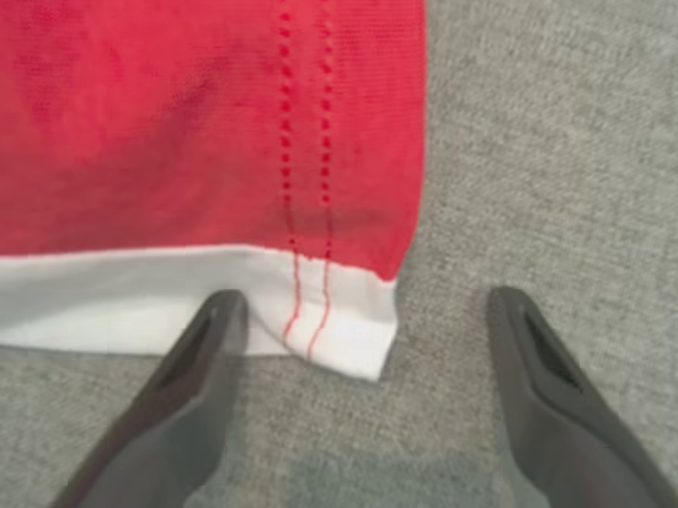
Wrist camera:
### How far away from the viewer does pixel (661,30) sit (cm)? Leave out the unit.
11.3

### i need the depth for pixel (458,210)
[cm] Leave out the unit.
10.6

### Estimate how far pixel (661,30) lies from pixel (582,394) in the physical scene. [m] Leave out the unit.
0.074

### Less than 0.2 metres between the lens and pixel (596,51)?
Yep

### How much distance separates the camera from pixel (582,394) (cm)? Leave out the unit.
8.1

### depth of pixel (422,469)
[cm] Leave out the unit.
9.8

